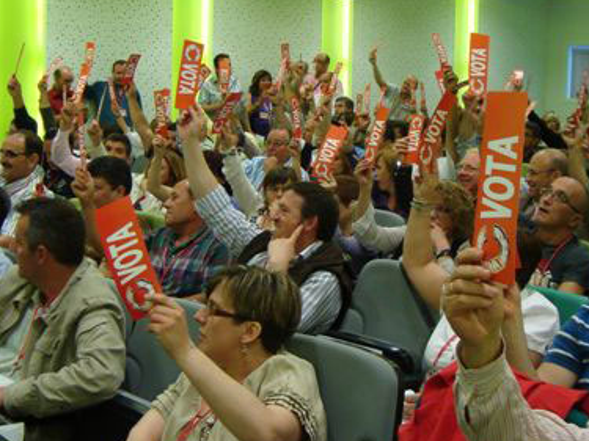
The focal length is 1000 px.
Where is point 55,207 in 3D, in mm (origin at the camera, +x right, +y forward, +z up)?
(-709, 3005, 38)

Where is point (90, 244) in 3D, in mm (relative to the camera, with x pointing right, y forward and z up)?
(-841, 4168, -96)

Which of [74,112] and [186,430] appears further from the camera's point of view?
[74,112]

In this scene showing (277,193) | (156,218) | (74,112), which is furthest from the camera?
(74,112)

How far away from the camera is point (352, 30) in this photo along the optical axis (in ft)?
50.6

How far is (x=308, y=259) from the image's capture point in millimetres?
3453

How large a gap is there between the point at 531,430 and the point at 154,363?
1600mm

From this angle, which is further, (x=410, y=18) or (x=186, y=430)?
(x=410, y=18)

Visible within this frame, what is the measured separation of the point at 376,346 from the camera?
3.27 meters

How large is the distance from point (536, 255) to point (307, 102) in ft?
21.5

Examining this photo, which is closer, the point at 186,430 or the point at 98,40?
the point at 186,430

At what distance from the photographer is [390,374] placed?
229 cm

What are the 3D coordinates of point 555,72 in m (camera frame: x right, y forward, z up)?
(5.03, 19.12, 2.85)

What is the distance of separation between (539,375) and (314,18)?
42.5 feet

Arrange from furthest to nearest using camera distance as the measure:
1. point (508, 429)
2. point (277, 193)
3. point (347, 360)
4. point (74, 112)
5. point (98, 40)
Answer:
point (98, 40) > point (74, 112) > point (277, 193) > point (347, 360) > point (508, 429)

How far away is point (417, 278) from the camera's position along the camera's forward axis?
3264 mm

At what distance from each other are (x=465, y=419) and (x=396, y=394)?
61 centimetres

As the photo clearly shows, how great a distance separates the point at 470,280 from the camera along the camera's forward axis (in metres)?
1.54

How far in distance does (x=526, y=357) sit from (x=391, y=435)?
0.35 meters

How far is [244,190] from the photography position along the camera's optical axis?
15.8ft

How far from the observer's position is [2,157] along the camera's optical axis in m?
5.31

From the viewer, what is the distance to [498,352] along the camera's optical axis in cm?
163

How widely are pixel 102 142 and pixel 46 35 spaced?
547 centimetres
